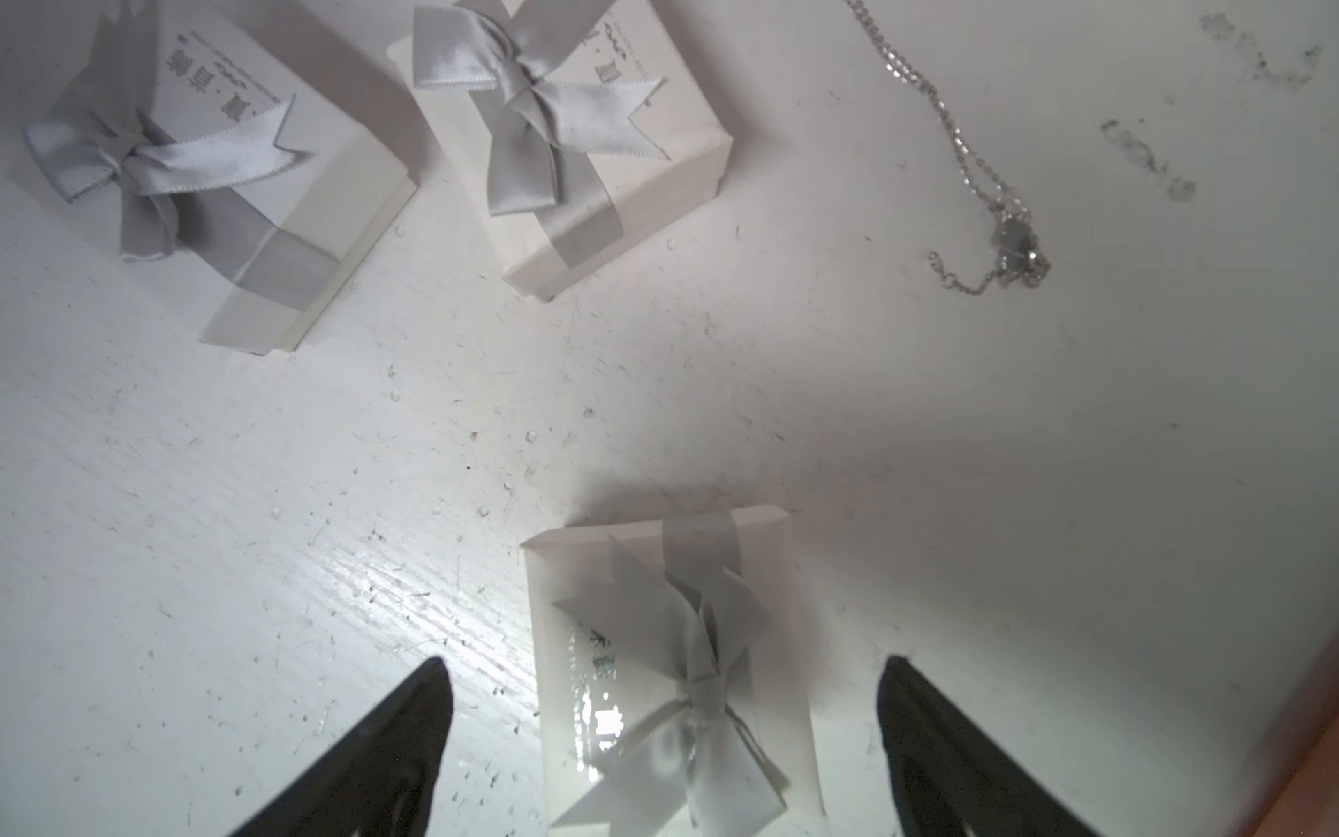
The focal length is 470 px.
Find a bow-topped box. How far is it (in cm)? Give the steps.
Pixel: (202, 167)
Edge pixels: (126, 274), (287, 68)
Size in pixels = sqrt((287 - 126)^2 + (274 - 68)^2) = 261 px
Real size: about 7.0 cm
Depth = focal length * real size / size in pixels = 470 * 7.0 / 261 = 12.6 cm
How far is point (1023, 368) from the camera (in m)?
0.16
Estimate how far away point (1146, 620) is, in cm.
15.7
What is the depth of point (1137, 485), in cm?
15.9
